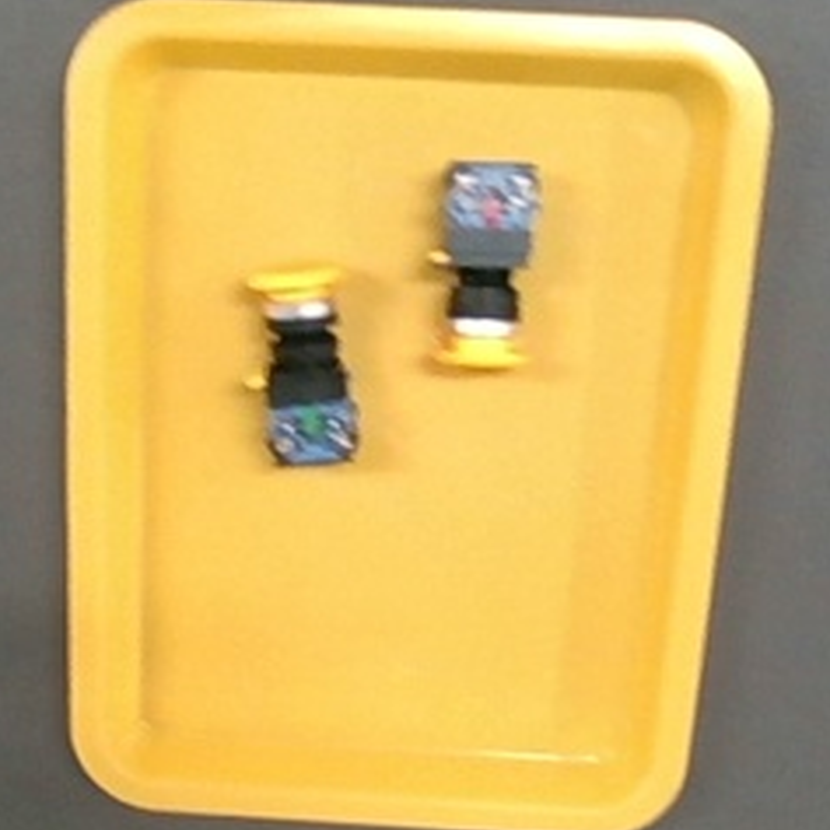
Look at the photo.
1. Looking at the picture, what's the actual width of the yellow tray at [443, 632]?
~0.266 metres
